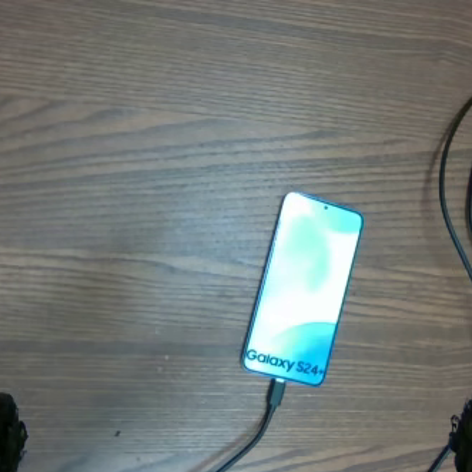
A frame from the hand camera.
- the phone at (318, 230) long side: 6 inches.
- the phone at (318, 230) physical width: 3 inches.
